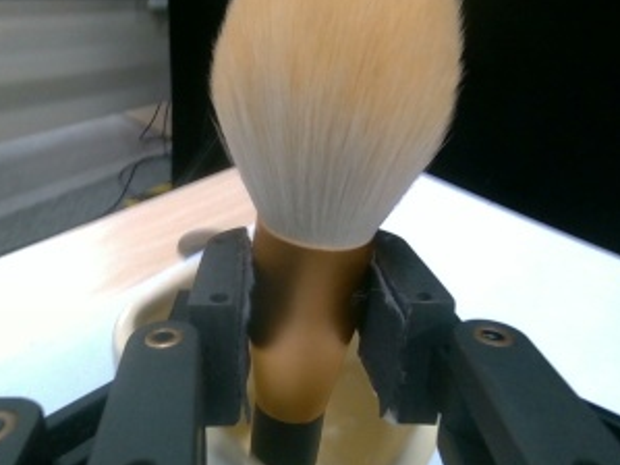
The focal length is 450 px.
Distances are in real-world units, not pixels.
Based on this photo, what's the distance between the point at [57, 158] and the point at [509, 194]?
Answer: 148.6 cm
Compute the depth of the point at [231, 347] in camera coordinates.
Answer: 7.4 cm
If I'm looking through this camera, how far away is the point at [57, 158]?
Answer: 156.9 cm
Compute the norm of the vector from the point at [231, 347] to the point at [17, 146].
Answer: 179.8 cm
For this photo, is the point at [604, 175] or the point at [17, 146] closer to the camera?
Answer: the point at [604, 175]
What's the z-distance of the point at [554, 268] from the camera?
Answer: 39.1 cm
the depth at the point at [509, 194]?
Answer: 87.4 cm
